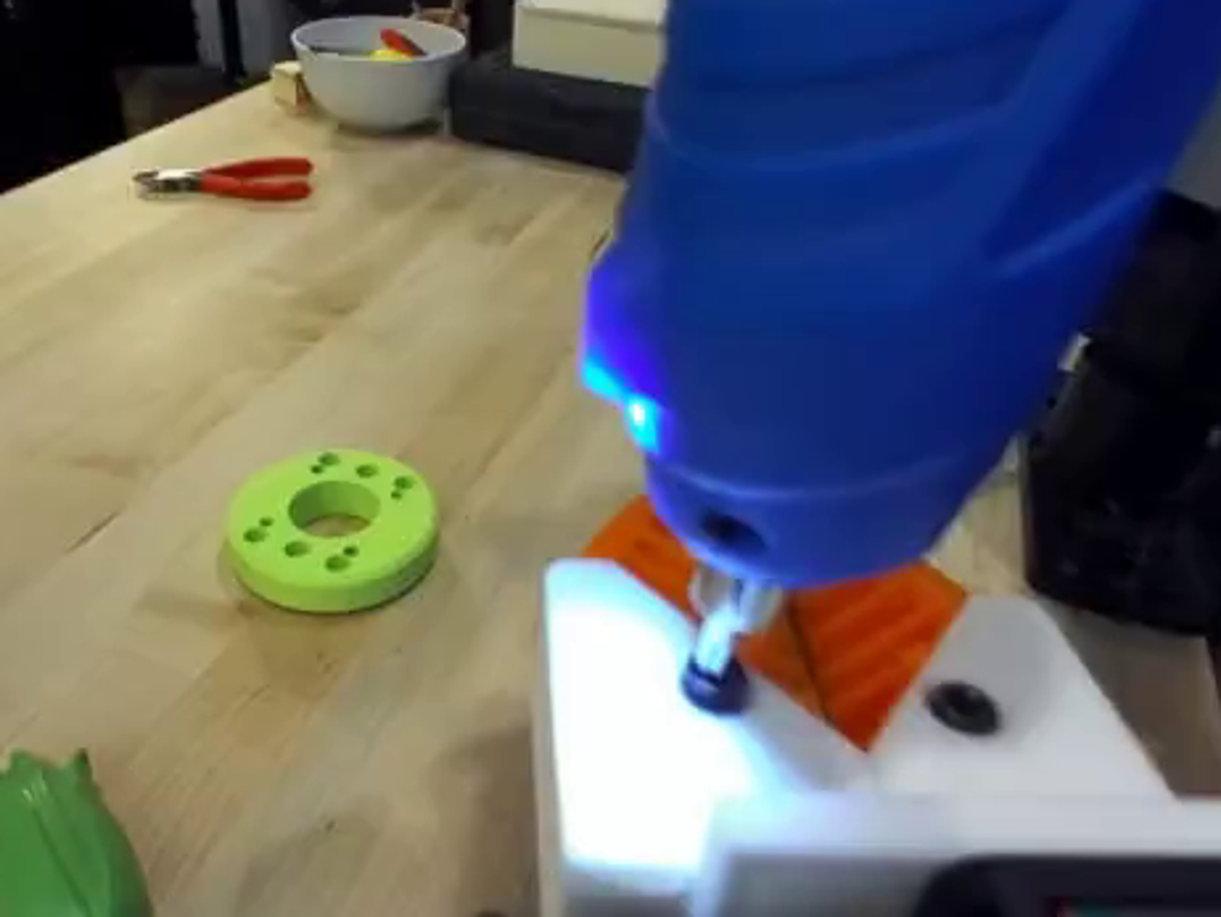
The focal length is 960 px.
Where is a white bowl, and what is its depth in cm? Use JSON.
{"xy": [381, 96], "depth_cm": 81.7}
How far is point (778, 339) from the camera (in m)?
0.11
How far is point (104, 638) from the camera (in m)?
0.37
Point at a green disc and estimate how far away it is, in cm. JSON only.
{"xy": [329, 548], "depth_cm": 38.9}
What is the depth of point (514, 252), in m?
0.67
